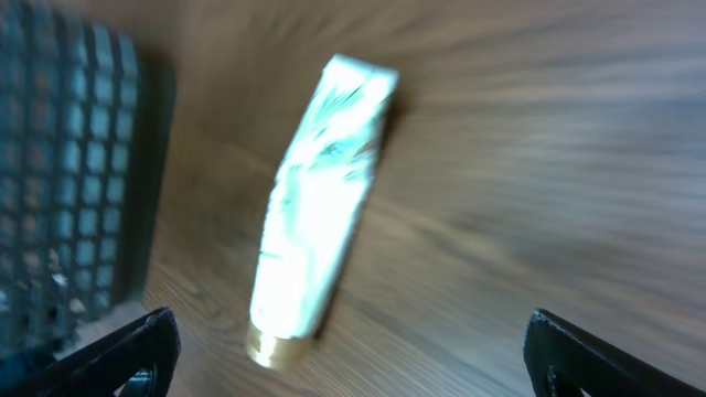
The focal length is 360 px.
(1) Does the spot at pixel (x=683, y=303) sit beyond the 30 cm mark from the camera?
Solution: No
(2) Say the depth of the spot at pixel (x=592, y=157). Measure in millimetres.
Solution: Roughly 176 mm
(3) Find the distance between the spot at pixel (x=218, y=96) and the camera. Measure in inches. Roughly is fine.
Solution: Roughly 15 in
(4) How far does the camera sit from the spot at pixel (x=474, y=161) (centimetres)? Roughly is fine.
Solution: Roughly 21 cm
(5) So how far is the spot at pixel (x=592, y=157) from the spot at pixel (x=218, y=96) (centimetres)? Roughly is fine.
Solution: Roughly 34 cm
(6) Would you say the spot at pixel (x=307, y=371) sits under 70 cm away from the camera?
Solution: Yes
